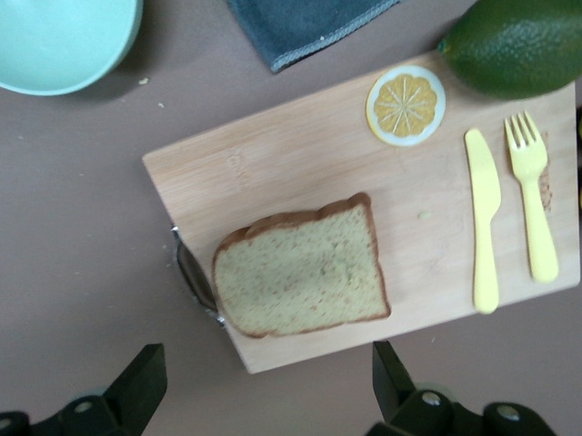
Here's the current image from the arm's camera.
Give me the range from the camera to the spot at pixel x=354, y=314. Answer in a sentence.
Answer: In camera coordinates, the spot at pixel x=354, y=314 has a depth of 31.5 centimeters.
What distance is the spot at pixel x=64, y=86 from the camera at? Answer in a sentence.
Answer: Seen from the camera, the spot at pixel x=64, y=86 lies at a depth of 21.9 centimeters.
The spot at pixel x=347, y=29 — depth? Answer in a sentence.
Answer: The spot at pixel x=347, y=29 sits 24.8 centimeters from the camera.
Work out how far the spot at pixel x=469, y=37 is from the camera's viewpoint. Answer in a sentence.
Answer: Along the camera's viewing axis, the spot at pixel x=469, y=37 is 20.5 centimeters out.
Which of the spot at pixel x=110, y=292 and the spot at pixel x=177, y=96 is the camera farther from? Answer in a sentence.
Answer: In this photo, of the spot at pixel x=110, y=292 and the spot at pixel x=177, y=96, the more distant one is the spot at pixel x=110, y=292.
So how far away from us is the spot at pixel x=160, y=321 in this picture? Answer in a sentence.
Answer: The camera sees the spot at pixel x=160, y=321 at a depth of 34.2 centimeters.
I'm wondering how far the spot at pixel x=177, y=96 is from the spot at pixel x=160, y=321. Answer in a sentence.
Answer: The spot at pixel x=160, y=321 and the spot at pixel x=177, y=96 sit about 21.1 centimeters from each other.
